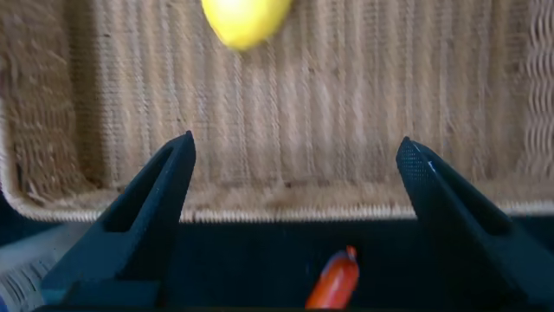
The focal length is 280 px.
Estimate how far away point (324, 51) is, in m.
0.231
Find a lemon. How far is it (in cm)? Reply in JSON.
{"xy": [245, 21], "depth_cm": 18.3}
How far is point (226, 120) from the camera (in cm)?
24.0
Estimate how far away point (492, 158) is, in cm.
23.5
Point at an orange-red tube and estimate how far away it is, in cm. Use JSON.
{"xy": [335, 286], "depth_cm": 23.5}
